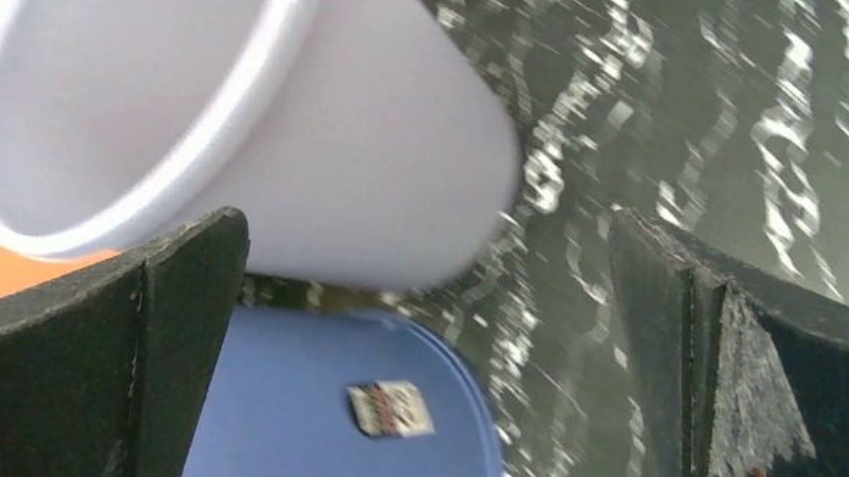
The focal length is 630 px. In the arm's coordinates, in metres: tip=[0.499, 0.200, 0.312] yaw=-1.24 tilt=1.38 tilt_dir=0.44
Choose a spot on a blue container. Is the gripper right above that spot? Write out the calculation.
Blue container: pixel (279, 436)
Where the gripper would land: (681, 361)
Error right in the picture ≈ -0.154 m
Error up in the picture ≈ -0.040 m
Picture right, in the arm's axes = (cos(yaw), sin(yaw)) = (cos(-1.24), sin(-1.24)) = (0.325, -0.946)
Picture up, in the arm's axes = (-sin(yaw), cos(yaw)) = (0.946, 0.325)
Move = error right × picture right + error up × picture up = -0.154 × (0.325, -0.946) + (-0.040) × (0.946, 0.325) = (-0.088, 0.133) m
New position = tip + move = (0.499, 0.200) + (-0.088, 0.133) = (0.411, 0.333) m
Length of the move = √((-0.088)² + 0.133²) = 0.159 m
Lined up (within 0.02 m)? 0.159 ≥ 0.02, so no
